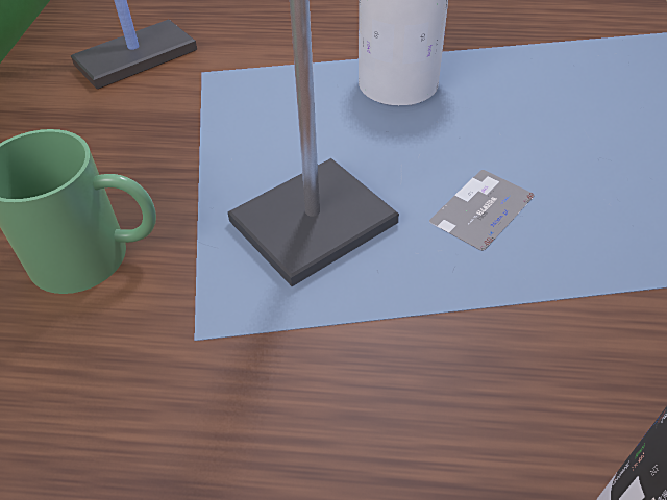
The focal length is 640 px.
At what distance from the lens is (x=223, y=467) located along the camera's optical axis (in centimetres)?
40.4

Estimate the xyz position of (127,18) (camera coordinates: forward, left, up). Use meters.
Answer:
(0.681, 0.219, 0.246)

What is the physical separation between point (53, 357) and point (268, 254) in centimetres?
17.2

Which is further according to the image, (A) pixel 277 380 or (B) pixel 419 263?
(B) pixel 419 263

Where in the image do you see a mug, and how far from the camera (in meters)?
[68,218], 0.450 meters

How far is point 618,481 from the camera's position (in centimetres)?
33.8

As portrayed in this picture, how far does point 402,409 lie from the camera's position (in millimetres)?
428

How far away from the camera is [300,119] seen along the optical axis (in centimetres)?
45.7

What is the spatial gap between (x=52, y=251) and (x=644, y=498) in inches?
15.85

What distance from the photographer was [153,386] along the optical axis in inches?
17.44

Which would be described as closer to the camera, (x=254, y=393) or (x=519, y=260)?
(x=254, y=393)

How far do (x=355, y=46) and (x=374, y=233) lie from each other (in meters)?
0.301

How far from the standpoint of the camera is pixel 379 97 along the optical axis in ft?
2.108

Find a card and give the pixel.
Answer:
(482, 209)

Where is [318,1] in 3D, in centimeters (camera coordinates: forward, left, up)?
(80.4, 1.9, 31.1)

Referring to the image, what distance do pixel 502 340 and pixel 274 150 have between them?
0.920 feet

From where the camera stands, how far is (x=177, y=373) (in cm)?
45.0

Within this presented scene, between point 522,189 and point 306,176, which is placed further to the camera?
point 522,189

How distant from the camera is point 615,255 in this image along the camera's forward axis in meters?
0.513
